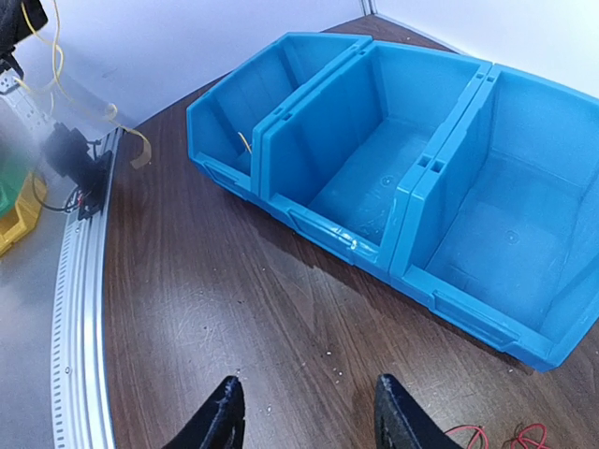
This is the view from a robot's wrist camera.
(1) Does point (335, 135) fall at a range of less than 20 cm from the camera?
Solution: No.
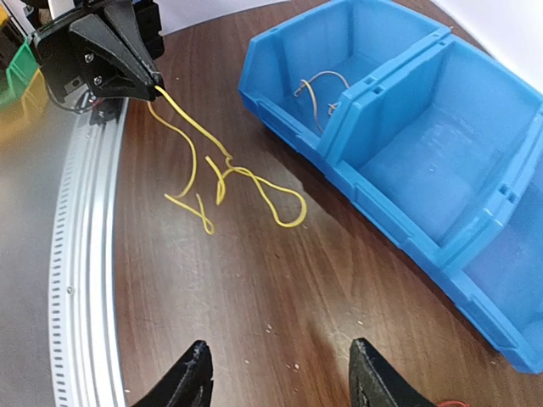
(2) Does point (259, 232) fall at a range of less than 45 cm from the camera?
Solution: Yes.
